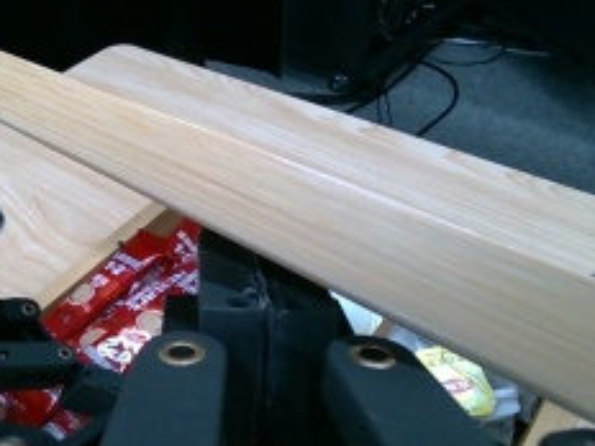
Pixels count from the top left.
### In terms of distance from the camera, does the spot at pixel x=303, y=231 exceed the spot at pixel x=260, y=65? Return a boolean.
false

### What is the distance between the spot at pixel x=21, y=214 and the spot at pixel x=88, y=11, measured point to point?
roughly 92.6 cm

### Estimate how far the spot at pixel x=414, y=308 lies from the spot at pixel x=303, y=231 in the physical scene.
roughly 1.8 cm

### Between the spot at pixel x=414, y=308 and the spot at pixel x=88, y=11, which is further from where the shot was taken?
the spot at pixel x=88, y=11

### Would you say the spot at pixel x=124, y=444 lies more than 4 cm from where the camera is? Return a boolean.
true

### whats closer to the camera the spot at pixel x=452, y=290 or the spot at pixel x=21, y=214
the spot at pixel x=452, y=290

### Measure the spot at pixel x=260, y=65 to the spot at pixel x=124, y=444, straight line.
roughly 168.0 cm

